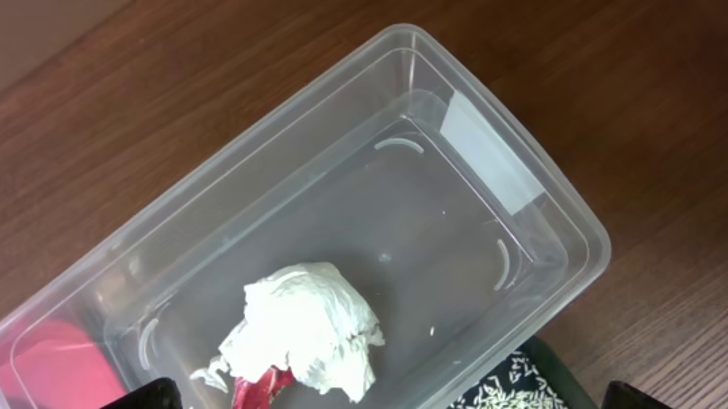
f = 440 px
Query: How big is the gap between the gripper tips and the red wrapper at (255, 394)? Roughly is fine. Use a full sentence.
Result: Distance from the claw tips to the red wrapper at (255, 394) is estimated at 9 inches.
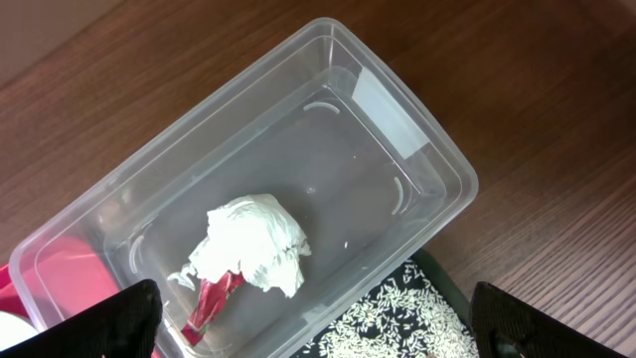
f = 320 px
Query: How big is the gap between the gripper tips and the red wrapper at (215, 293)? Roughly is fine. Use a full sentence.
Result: Distance from the claw tips to the red wrapper at (215, 293) is estimated at 9 inches.
